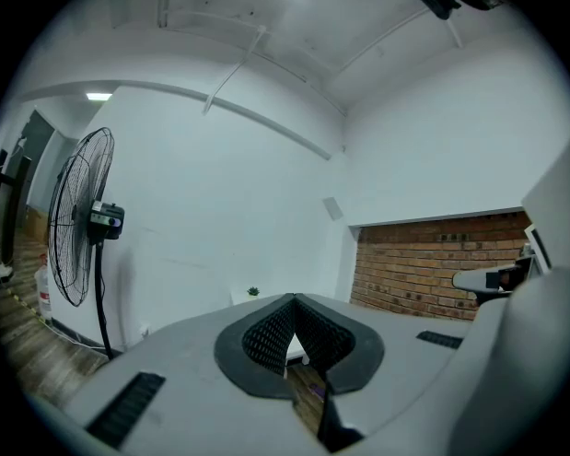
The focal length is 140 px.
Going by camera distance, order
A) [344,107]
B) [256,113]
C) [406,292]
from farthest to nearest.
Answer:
[344,107]
[256,113]
[406,292]

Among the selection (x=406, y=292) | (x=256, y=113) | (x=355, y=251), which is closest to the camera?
(x=406, y=292)

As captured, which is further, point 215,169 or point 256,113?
point 256,113

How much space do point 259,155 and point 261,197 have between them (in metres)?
0.34

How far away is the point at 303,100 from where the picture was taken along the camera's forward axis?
117.8 cm

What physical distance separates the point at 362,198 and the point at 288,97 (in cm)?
124.2

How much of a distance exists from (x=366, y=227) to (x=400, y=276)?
51.9 centimetres

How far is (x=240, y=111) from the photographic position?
913mm

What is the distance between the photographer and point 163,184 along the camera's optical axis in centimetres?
68.0

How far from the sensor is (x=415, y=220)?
0.71m

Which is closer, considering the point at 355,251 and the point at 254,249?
the point at 254,249

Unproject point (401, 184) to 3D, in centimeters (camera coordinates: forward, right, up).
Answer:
(80.7, 84.4, 31.7)

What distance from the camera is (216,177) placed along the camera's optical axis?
0.84m

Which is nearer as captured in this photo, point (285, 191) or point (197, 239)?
point (197, 239)

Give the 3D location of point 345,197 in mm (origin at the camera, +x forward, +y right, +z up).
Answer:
(1209, 564, 283)

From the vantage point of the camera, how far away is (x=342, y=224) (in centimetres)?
119.3

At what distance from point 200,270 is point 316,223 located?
37.80 inches

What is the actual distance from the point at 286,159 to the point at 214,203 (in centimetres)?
68.9

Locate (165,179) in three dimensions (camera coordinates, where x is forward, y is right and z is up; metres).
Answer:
(0.685, -0.741, 0.298)

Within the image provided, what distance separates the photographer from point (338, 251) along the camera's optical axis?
3.785ft

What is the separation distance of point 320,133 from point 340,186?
62.6 centimetres

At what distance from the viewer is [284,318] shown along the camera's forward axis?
0.08 m

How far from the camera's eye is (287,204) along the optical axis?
1.09 meters
